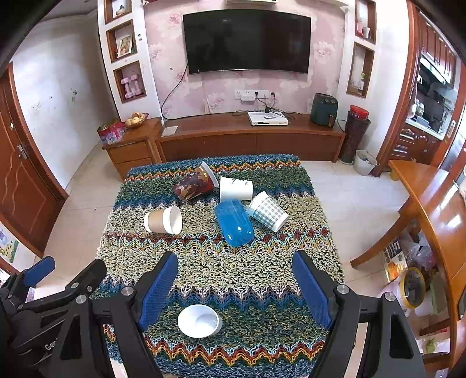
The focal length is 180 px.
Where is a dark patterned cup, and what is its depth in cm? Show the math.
Position in the image: (195, 185)
Edge pixels: (178, 197), (212, 172)
Size in the image = sqrt((212 - 178)^2 + (197 - 172)^2) = 42 px
Actual size ≈ 11.7 cm
Distance = focal length * actual size / size in the image = 180 * 11.7 / 42 = 50.1 cm
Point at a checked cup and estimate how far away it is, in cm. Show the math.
Position in the image: (268, 211)
Edge pixels: (252, 200), (283, 222)
Size in the image = sqrt((283 - 252)^2 + (222 - 200)^2) = 38 px
Actual size ≈ 8.9 cm
Distance = focal length * actual size / size in the image = 180 * 8.9 / 38 = 42.2 cm
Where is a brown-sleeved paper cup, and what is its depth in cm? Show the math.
Position in the image: (162, 220)
Edge pixels: (162, 208), (162, 233)
Size in the image = 233 - 208 = 25 px
Actual size ≈ 5.9 cm
Distance = focal length * actual size / size in the image = 180 * 5.9 / 25 = 42.5 cm
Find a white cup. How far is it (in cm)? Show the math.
Position in the image: (236, 188)
Edge pixels: (220, 189), (252, 189)
Size in the image = 252 - 220 = 32 px
Actual size ≈ 8.6 cm
Distance = focal length * actual size / size in the image = 180 * 8.6 / 32 = 48.4 cm
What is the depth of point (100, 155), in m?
1.97
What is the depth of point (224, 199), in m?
0.47
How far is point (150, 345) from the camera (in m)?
0.27
